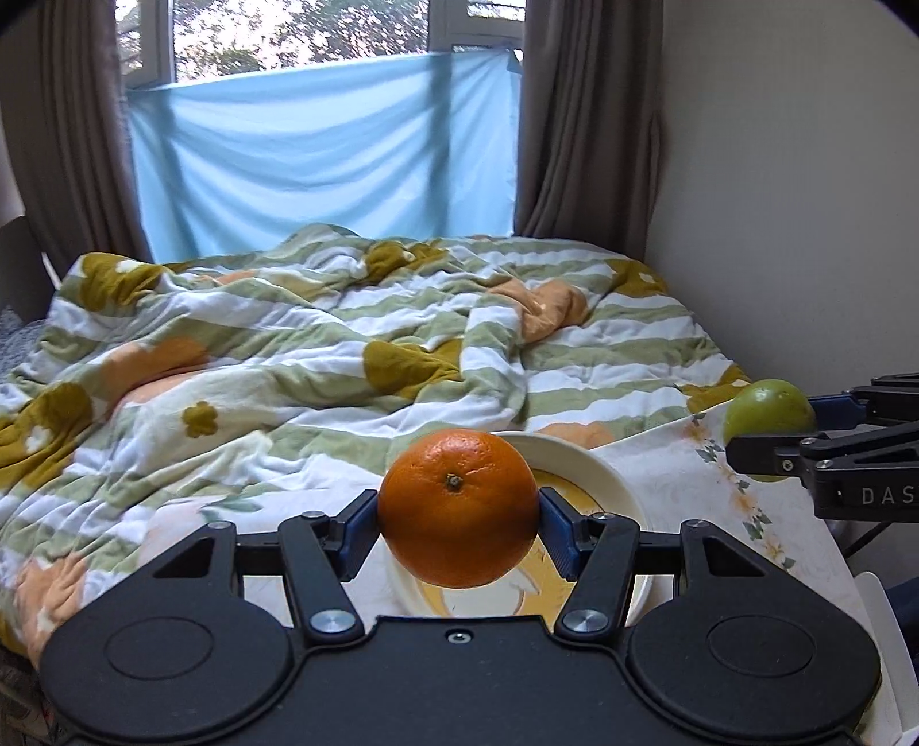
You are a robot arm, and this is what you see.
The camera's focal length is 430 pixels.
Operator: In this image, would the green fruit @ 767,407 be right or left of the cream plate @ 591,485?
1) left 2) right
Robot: 2
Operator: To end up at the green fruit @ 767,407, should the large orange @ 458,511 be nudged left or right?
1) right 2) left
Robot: 1
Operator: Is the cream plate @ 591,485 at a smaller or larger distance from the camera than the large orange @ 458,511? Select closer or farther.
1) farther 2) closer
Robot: 1
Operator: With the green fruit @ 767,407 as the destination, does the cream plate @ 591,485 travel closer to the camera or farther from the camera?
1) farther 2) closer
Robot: 2
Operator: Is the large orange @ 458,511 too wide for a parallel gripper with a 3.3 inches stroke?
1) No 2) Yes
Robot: 1
